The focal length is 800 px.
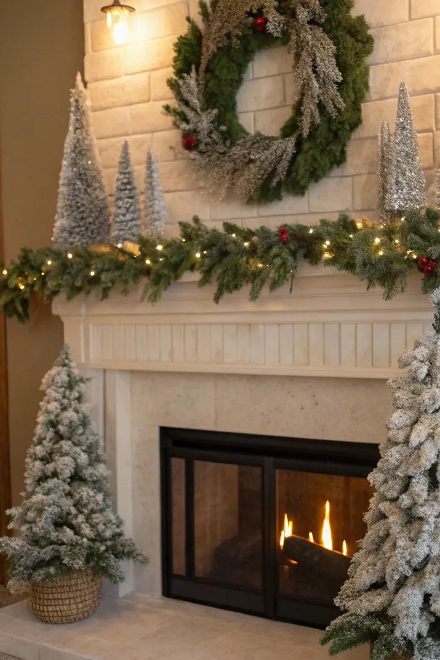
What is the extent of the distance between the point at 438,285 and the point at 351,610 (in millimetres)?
968

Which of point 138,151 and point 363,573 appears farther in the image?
point 138,151

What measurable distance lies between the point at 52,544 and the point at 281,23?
6.77 feet

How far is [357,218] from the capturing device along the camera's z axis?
272cm

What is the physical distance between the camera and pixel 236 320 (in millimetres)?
2937

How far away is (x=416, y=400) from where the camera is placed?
2233mm

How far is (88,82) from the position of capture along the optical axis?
341 cm

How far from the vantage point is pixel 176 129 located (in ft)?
10.3

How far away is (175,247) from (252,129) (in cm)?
54

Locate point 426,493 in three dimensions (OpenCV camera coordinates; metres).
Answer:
(0.56, 0.45, 2.15)

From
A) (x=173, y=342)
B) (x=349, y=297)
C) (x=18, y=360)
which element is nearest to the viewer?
(x=349, y=297)

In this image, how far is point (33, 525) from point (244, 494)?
2.65 feet

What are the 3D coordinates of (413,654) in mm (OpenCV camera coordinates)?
(514, 862, 2102)

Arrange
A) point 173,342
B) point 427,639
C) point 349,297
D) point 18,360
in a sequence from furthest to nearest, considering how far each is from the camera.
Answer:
point 18,360, point 173,342, point 349,297, point 427,639

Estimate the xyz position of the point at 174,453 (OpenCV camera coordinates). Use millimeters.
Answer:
(-187, 505, 3269)

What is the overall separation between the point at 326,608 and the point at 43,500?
1.12 metres

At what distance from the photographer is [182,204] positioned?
315cm

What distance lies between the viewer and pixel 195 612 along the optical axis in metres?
3.12

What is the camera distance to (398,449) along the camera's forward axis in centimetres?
221

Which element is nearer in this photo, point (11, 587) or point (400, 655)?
point (400, 655)

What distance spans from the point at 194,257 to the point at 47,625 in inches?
59.1

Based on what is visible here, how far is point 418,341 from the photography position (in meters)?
2.29

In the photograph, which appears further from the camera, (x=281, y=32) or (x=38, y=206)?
(x=38, y=206)
